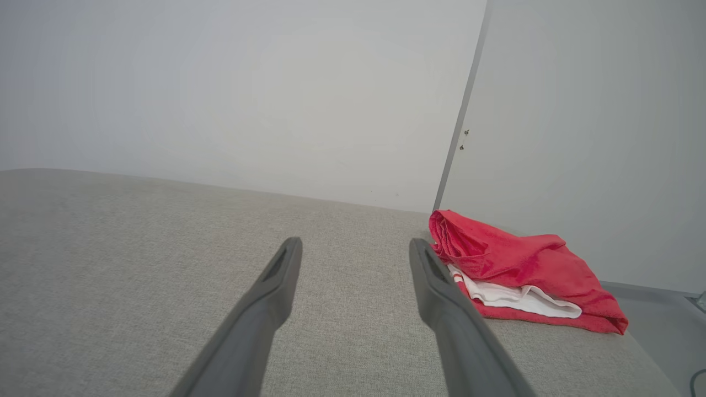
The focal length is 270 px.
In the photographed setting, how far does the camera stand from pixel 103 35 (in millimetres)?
544

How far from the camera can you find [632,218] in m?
0.74

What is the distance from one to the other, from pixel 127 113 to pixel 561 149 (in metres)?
1.06

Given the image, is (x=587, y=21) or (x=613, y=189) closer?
(x=587, y=21)

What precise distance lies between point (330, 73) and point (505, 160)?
0.49m

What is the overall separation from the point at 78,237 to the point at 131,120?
17.15 inches

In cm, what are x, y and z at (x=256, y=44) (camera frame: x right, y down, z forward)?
(-19.4, -30.6, 54.4)

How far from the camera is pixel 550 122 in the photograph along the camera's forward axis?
66.2cm

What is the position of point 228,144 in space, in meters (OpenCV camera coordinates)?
(-0.293, -0.124, 0.642)

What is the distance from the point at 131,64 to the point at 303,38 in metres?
0.38

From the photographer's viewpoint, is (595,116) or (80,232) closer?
(80,232)

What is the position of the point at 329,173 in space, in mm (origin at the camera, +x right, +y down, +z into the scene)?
(-57, -56, 664)

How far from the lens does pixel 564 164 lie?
0.70 m

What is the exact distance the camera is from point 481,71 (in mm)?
616

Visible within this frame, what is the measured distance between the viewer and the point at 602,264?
811 millimetres

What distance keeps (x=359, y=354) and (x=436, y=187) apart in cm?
50.6

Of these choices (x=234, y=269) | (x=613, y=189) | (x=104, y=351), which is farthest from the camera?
(x=613, y=189)

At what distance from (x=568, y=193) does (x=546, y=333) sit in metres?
0.63

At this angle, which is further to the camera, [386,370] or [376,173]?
[376,173]

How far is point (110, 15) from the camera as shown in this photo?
522 mm

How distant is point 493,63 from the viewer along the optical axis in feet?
1.99

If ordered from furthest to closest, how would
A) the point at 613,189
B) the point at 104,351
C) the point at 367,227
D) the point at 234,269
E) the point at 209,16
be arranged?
the point at 613,189, the point at 209,16, the point at 367,227, the point at 234,269, the point at 104,351

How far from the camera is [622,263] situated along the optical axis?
803mm
